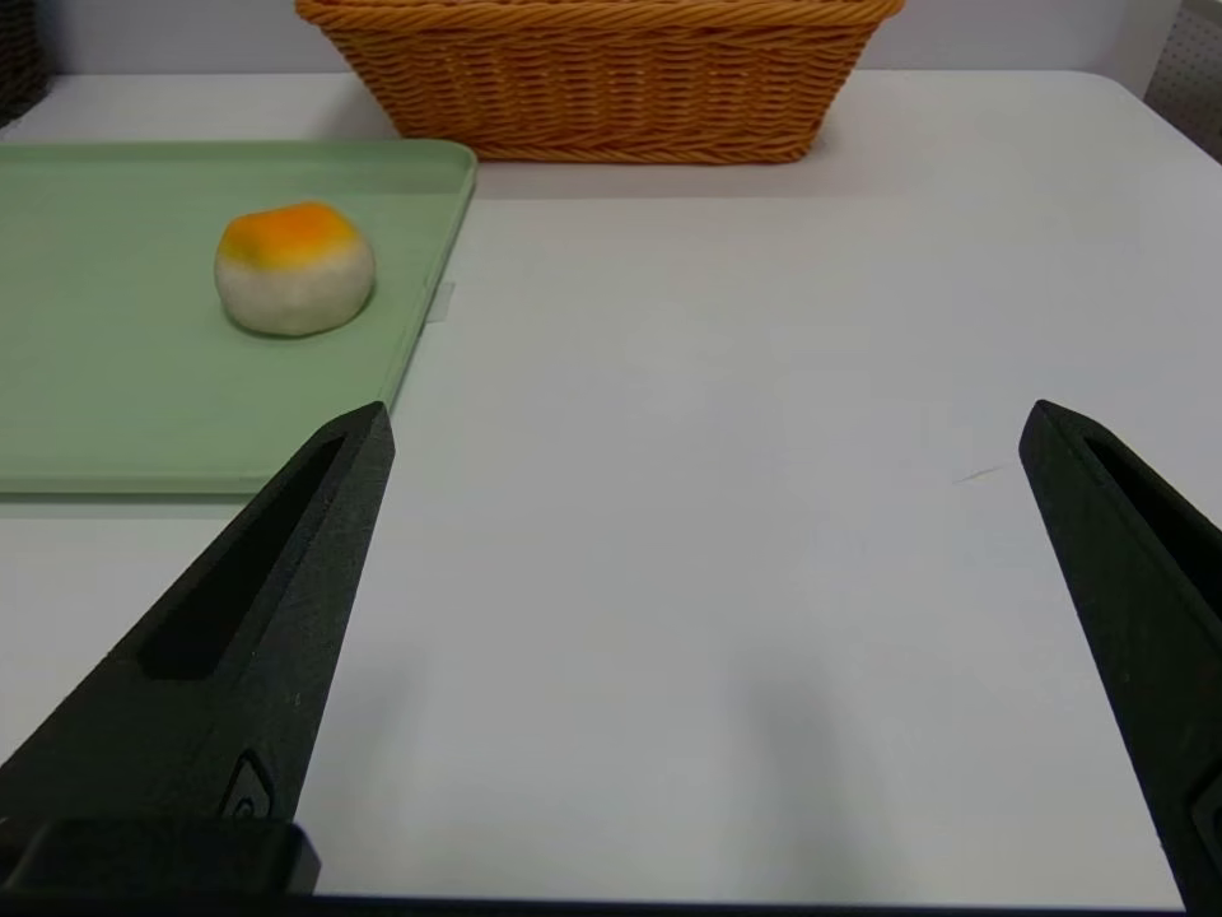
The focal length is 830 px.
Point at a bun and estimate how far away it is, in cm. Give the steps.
Location: (294, 269)
Edge pixels: (217, 288), (374, 254)
Size in the image = sqrt((374 - 217)^2 + (288 - 254)^2) = 161 px
True size ≈ 6.1 cm
Distance = focal length * true size / size in the image = 830 * 6.1 / 161 = 31.4 cm
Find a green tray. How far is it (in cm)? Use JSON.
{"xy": [4, 320], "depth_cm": 34.2}
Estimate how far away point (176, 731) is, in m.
0.07
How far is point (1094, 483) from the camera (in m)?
0.10
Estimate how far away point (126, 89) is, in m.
0.56
